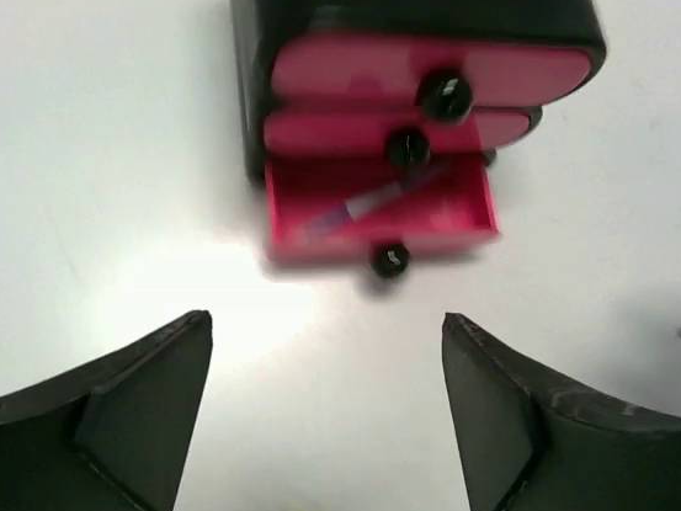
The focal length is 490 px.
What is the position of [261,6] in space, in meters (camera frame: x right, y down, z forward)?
(-0.037, -0.118, 0.231)

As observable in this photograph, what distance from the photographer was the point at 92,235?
34.1 centimetres

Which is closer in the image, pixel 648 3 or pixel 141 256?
pixel 141 256

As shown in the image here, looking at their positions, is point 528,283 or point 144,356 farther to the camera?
point 528,283

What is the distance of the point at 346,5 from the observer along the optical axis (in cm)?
22.3

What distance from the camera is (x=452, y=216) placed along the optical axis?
395mm

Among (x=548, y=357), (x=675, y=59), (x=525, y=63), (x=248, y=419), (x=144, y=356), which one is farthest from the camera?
(x=675, y=59)

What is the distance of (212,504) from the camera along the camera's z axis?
313 millimetres

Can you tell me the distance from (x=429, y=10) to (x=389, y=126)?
0.084 metres

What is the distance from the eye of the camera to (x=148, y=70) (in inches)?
15.17

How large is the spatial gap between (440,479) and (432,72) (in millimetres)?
280

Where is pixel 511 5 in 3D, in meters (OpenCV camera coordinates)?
(0.086, -0.125, 0.243)

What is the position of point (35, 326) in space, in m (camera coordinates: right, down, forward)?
(-0.202, 0.047, 0.317)

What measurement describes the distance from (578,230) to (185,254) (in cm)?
34.5

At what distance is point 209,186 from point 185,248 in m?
0.052

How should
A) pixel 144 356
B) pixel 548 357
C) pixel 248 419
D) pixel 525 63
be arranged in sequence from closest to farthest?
pixel 144 356 < pixel 525 63 < pixel 248 419 < pixel 548 357

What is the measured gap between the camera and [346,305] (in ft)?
1.220

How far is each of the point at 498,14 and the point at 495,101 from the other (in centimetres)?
6.2

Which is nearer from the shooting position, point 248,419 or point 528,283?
point 248,419

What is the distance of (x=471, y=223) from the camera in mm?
385

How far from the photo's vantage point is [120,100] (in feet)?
1.224

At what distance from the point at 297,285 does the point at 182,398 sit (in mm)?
244

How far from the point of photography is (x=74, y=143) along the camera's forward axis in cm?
35.6
